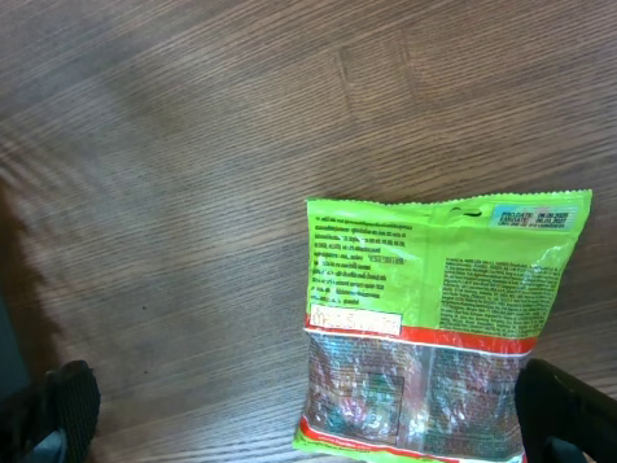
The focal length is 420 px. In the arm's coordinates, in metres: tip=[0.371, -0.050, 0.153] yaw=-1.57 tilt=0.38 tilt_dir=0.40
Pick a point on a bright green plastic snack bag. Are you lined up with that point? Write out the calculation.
Bright green plastic snack bag: pixel (433, 283)
Going straight down, the gripper lands at: (346, 271)
Offset right in the picture ≈ 0.046 m
Offset up in the picture ≈ -0.004 m
Picture right, in the arm's axes = (cos(yaw), sin(yaw)) = (cos(-1.57), sin(-1.57)) = (0.001, -1.000)
Picture up, in the arm's axes = (-sin(yaw), cos(yaw)) = (1.000, 0.001)
Move = offset right × picture right + offset up × picture up = 0.046 × (0.001, -1.000) + (-0.004) × (1.000, 0.001) = (-0.004, -0.046) m
New position = tip + move = (0.371, -0.050) + (-0.004, -0.046) = (0.367, -0.096) m
Length of the move = √((-0.004)² + (-0.046)²) = 0.046 m
Lined up (within 0.02 m)? 0.046 ≥ 0.02, so no
